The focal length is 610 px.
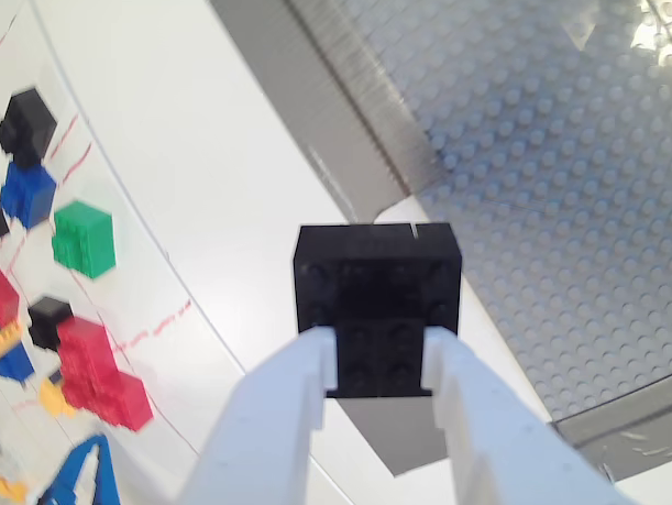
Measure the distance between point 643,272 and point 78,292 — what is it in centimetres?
32.4

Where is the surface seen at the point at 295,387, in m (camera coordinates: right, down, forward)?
(-0.007, 0.022, 0.096)

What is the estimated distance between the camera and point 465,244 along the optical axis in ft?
0.724

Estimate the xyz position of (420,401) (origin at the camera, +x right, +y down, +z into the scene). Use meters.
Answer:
(0.037, 0.067, 0.263)

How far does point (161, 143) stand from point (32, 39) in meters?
0.133

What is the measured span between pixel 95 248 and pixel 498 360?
8.31 inches

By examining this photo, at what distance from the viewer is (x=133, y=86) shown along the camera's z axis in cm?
26.9

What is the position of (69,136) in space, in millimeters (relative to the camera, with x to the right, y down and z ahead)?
(-153, -64, 304)

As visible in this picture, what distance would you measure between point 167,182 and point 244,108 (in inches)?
2.44

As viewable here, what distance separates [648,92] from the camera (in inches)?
6.52

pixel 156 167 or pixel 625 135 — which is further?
pixel 156 167

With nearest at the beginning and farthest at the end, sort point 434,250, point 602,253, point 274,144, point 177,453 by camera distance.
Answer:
point 434,250, point 602,253, point 274,144, point 177,453

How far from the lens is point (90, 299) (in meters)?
0.351

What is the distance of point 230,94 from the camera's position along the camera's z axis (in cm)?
24.4

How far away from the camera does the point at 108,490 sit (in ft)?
1.249

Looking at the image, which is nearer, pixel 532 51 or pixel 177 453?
pixel 532 51

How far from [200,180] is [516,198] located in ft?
0.466

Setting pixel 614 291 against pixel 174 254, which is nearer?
pixel 614 291

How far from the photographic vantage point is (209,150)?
0.261 metres

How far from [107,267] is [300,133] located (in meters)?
0.149

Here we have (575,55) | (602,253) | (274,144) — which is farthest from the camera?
(274,144)

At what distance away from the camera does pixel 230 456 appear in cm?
7.7

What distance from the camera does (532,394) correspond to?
23.4cm
